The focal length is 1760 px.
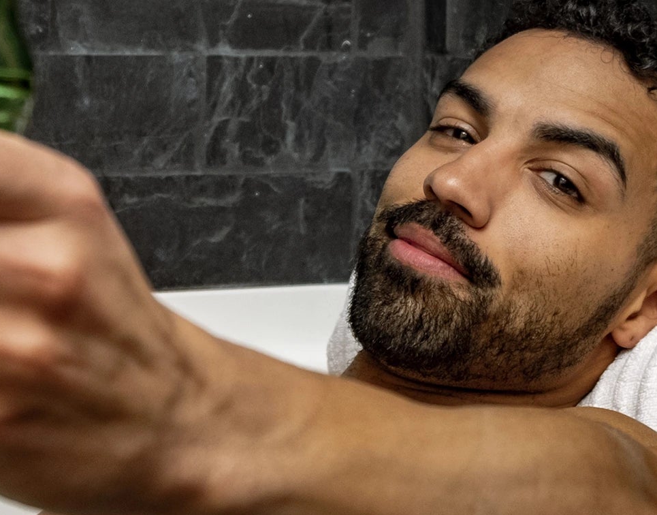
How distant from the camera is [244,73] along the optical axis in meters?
2.41

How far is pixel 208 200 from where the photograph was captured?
94.8 inches

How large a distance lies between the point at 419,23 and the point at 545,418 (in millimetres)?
1692

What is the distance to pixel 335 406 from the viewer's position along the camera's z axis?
2.54 feet

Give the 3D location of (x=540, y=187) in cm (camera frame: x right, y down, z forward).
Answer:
(20, -7, 168)

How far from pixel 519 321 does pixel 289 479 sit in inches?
36.2

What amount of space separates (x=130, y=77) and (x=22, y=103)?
1.68 m

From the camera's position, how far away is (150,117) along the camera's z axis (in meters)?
2.36

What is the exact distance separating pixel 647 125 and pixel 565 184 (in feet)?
0.43

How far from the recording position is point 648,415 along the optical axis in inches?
64.1

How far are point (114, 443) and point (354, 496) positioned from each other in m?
0.15

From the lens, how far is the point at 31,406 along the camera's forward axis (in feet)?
2.02

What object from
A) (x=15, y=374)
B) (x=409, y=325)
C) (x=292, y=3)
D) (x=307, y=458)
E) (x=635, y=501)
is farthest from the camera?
(x=292, y=3)

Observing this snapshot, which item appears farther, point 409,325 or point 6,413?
point 409,325

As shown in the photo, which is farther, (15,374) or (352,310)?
(352,310)

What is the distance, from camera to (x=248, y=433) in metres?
0.72

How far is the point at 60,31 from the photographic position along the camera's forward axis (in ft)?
7.53

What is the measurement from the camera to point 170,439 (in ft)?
2.23

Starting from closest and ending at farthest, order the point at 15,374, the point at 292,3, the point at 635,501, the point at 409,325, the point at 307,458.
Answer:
the point at 15,374 < the point at 307,458 < the point at 635,501 < the point at 409,325 < the point at 292,3

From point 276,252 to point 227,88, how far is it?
24 centimetres

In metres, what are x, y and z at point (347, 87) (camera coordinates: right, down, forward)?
(0.03, -0.24, 2.49)

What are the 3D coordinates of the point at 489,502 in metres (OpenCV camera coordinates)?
(0.08, 0.12, 0.83)

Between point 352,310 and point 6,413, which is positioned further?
point 352,310
